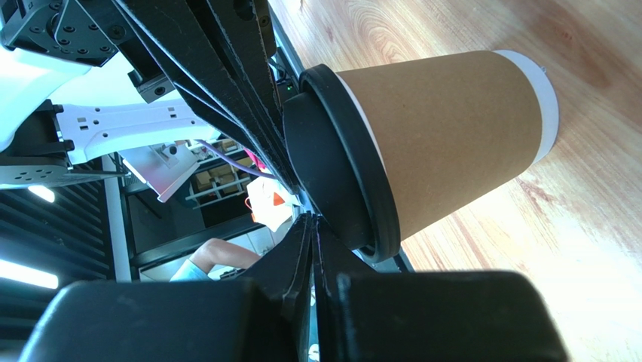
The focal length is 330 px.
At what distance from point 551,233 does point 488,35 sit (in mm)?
104

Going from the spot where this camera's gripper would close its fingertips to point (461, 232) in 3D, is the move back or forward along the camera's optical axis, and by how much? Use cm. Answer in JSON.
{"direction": "forward", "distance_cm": 8.9}

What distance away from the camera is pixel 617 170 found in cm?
12.4

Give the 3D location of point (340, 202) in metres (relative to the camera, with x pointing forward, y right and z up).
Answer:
(0.114, 0.008, -0.008)

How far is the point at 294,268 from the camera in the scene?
0.266 feet

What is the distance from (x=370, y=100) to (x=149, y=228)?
4906 mm

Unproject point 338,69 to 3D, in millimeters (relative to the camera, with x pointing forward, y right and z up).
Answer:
(359, 24, 121)

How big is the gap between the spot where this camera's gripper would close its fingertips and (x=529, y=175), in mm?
111

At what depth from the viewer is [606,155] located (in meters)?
0.126

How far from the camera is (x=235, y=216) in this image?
15.746ft

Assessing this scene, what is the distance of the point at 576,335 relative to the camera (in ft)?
0.556

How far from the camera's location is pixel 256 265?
0.283 feet

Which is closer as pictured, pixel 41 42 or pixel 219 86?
pixel 219 86

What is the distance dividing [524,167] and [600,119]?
33mm

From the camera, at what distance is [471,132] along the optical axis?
122 millimetres

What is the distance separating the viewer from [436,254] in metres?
0.288

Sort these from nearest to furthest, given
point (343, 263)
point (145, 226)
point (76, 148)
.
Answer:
point (343, 263)
point (76, 148)
point (145, 226)

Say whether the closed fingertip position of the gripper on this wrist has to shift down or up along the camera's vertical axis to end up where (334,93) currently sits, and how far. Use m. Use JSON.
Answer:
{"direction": "up", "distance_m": 0.048}

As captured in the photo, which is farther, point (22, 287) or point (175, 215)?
point (175, 215)

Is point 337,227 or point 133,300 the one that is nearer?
point 133,300

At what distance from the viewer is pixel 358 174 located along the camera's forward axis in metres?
0.108

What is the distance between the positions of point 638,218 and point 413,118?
96 mm

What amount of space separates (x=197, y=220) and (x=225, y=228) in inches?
21.31

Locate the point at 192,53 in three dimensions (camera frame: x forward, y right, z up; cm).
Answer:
(12.2, -4.7, 4.7)

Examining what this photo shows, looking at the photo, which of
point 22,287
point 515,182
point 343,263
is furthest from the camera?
point 22,287

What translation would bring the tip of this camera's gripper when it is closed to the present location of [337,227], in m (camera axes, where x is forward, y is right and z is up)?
(-0.032, 0.008, 0.000)

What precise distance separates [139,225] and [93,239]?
0.805m
